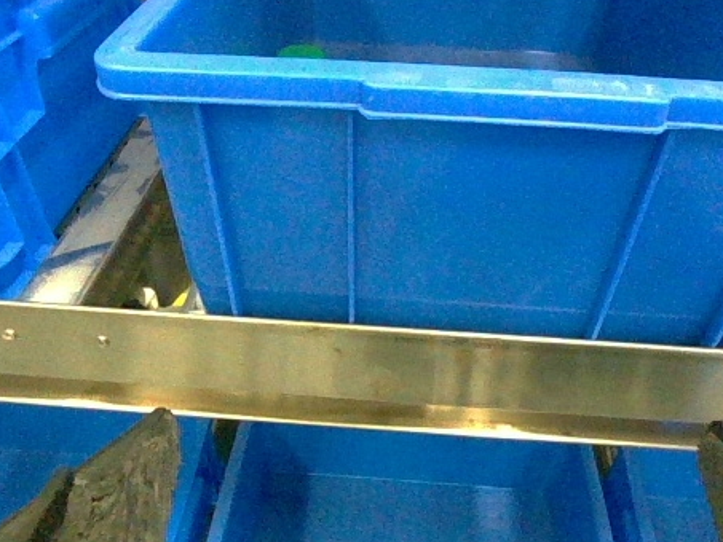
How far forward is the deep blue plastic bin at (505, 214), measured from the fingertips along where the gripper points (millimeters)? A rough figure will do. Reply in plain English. Close to 214 millimetres.
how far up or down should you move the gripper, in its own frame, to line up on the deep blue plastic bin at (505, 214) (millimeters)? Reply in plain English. It's 53 millimetres down in the gripper's frame.
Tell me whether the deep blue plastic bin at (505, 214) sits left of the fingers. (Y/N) N
